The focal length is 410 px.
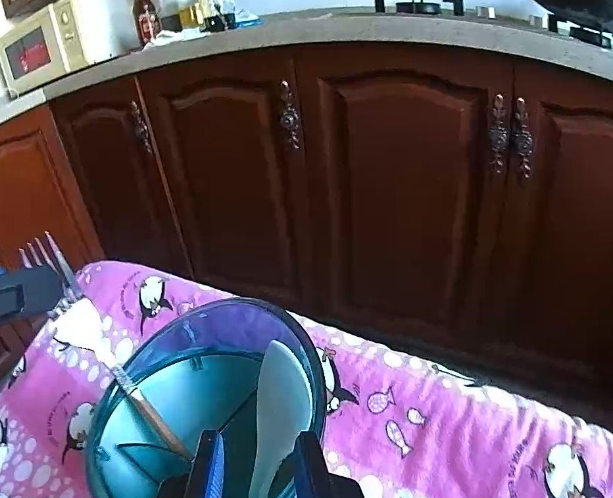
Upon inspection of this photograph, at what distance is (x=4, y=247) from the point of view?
0.934 metres

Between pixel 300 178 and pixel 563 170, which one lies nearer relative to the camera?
pixel 563 170

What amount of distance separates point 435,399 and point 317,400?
0.413 ft

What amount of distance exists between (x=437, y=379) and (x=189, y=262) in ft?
3.272

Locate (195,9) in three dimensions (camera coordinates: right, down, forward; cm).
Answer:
(-27.6, -70.3, 98.5)

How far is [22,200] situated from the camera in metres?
0.976

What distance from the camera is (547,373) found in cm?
84.2

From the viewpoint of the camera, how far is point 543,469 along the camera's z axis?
19.8 centimetres

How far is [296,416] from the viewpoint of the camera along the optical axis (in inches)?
6.62

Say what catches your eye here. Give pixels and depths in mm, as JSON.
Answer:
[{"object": "cloth", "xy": [510, 467], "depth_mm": 207}, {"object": "teal utensil holder", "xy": [204, 401], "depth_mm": 212}, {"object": "metal fork", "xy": [90, 316], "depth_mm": 183}, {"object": "pale green spoon", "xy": [277, 401], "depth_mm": 184}]

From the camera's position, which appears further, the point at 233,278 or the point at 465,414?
the point at 233,278

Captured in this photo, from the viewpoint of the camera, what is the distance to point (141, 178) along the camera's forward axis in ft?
3.420

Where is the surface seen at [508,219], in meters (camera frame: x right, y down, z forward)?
(0.391, -0.075, 0.720)

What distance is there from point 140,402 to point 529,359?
925 mm

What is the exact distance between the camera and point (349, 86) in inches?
28.30

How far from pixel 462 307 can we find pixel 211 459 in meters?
0.866

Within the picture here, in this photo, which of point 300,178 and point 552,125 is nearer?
point 552,125

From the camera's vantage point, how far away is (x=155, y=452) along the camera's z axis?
0.190 m
